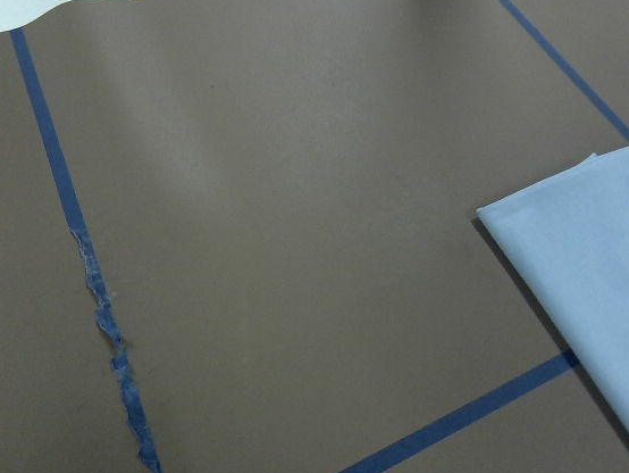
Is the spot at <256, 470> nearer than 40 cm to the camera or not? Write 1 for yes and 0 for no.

1

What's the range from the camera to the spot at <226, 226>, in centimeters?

35 cm

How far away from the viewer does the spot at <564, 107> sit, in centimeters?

41 cm

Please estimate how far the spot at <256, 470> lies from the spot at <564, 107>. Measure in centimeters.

35 cm

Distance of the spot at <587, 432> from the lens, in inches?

12 in

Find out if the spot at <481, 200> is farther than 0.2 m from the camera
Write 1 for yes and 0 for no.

1

